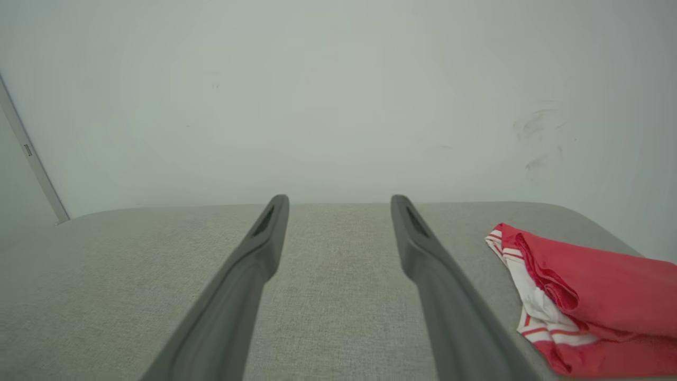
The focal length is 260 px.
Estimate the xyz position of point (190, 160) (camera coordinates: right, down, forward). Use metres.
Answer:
(-0.415, -0.081, 0.731)

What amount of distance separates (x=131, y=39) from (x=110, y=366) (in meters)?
0.738

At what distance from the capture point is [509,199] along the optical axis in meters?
0.641

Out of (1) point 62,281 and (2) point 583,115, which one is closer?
(1) point 62,281

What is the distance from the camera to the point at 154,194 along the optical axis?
798 mm

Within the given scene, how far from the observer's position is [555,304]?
228 millimetres

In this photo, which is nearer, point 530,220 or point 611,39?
point 530,220

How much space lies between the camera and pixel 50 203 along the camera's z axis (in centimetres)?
86.7

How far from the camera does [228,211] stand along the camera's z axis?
1.764ft

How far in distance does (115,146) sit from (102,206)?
0.254 m

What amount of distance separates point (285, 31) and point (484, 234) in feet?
1.880

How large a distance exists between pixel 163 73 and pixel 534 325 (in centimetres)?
86.5

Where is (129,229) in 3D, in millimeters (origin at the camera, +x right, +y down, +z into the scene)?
(-401, 81, 491)

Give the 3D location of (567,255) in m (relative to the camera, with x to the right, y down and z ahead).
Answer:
(0.259, 0.076, 0.279)

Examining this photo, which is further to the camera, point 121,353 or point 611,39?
point 611,39

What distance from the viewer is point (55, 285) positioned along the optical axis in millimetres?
344

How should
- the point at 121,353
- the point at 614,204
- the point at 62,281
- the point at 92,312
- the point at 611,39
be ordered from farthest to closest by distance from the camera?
the point at 614,204, the point at 611,39, the point at 62,281, the point at 92,312, the point at 121,353

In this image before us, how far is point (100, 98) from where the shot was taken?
702 mm

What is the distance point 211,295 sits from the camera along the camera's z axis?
65mm

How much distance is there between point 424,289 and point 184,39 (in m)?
0.771

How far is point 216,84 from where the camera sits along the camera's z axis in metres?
0.642

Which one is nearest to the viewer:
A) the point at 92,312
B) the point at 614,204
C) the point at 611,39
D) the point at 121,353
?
the point at 121,353

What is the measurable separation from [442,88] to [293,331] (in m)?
0.559
